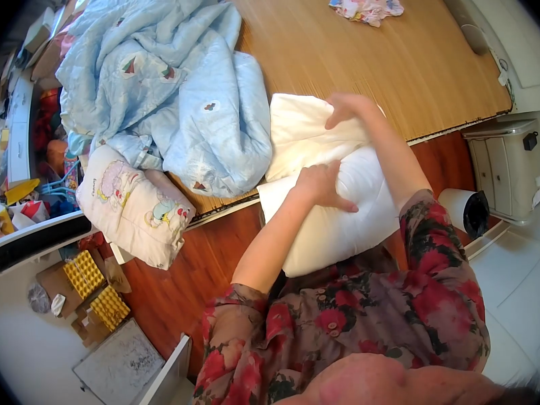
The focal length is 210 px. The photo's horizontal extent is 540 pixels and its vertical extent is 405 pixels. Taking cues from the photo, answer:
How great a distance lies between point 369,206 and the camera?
394 millimetres

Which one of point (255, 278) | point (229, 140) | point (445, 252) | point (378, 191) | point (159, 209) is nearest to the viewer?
point (445, 252)

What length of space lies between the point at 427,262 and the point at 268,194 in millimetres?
344

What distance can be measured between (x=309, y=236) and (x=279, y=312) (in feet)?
0.580

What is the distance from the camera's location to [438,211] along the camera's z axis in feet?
0.782

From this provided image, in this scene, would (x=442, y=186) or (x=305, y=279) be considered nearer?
(x=305, y=279)

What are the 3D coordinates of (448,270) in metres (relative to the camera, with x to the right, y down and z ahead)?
(0.217, 0.081, 0.173)

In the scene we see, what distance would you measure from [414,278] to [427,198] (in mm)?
136

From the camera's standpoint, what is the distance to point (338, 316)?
0.821 ft

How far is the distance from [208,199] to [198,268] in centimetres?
71.5

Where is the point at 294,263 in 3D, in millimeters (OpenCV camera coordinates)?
(52, 129, 423)

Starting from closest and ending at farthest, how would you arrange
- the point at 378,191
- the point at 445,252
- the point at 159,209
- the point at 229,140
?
the point at 445,252 < the point at 378,191 < the point at 229,140 < the point at 159,209

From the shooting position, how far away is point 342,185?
16.32 inches

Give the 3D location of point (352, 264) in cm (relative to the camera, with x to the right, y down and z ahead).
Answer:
(19.7, 14.7, 44.9)

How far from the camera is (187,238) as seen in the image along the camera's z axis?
1.147 meters

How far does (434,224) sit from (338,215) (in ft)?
0.680

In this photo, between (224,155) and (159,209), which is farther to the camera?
(159,209)

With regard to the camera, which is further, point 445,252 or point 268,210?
point 268,210

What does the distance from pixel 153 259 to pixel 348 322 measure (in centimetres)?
51.7

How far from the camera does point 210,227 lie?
1084 millimetres

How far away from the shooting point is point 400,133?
51.0 centimetres

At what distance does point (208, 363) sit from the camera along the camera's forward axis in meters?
0.214

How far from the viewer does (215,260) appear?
3.651 feet
